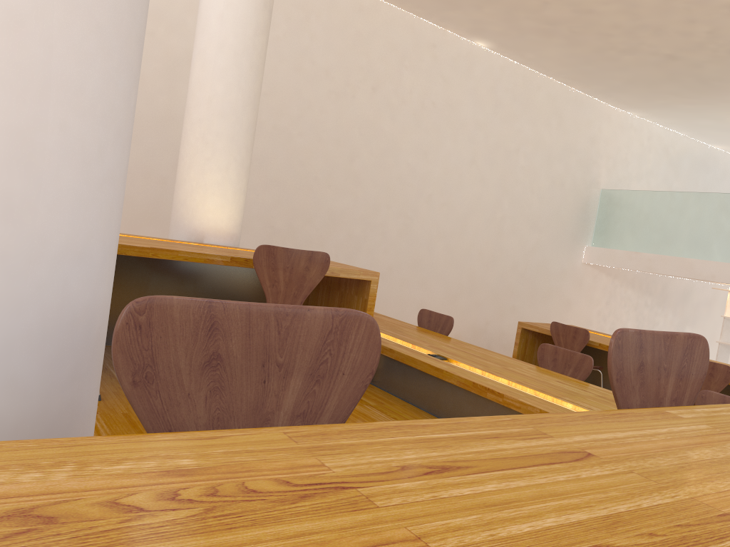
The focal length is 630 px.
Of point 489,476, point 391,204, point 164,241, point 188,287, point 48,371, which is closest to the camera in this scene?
point 489,476

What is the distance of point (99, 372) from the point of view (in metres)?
0.98

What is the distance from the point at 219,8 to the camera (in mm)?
3595

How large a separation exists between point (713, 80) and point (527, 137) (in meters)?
1.98

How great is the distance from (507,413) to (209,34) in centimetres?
264

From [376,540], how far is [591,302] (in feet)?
28.4

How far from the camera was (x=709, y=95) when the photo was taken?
7125 mm

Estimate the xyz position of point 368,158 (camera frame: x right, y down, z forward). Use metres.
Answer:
(0.04, -1.14, 6.28)

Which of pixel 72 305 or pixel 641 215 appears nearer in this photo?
pixel 72 305

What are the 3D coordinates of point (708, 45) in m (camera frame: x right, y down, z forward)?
(3.21, -2.13, 5.91)

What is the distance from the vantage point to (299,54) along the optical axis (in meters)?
5.72

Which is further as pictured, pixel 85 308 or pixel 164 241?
pixel 164 241

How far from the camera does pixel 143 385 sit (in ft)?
2.52

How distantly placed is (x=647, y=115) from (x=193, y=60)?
673 cm

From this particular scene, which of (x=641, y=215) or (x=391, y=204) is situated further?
(x=641, y=215)

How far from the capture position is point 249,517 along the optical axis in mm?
430

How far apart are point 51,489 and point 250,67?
3.56 m

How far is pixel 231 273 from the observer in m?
3.73

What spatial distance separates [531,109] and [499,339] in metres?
2.76

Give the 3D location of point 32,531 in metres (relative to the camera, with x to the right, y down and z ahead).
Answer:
(-0.20, 0.15, 0.37)

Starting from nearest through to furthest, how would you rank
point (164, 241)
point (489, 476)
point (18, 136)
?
point (489, 476) → point (18, 136) → point (164, 241)

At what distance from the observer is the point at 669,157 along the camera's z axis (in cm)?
907

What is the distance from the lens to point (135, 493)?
0.44 m
